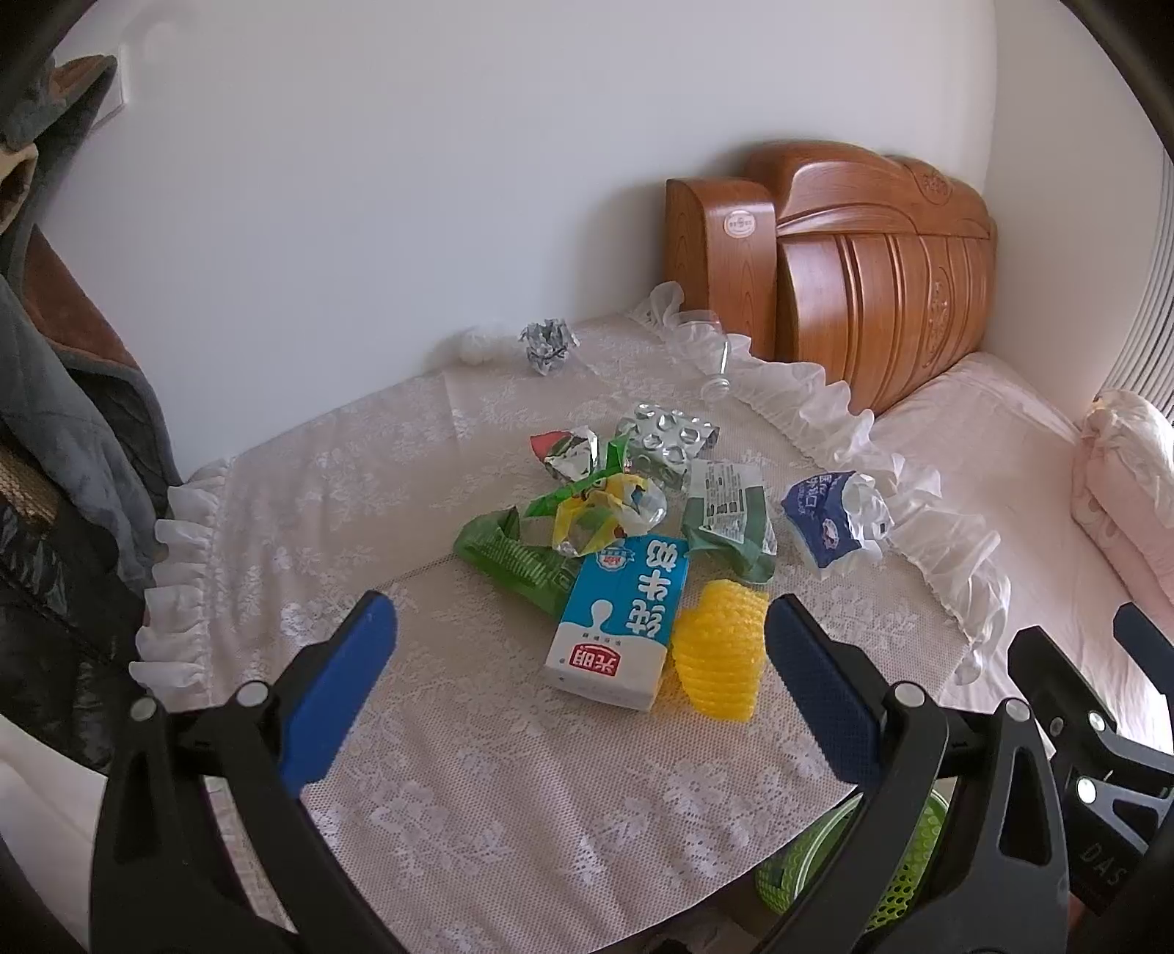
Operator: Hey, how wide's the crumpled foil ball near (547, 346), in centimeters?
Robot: Somewhere near 5.7 cm.
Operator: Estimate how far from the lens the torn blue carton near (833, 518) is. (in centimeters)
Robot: Looks like 27.7 cm.
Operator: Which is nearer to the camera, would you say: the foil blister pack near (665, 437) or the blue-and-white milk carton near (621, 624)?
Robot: The blue-and-white milk carton, by the look of it.
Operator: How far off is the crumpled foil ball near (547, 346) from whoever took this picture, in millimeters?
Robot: 483 mm, roughly.
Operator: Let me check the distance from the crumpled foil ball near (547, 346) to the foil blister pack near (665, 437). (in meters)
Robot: Looks like 0.196 m.
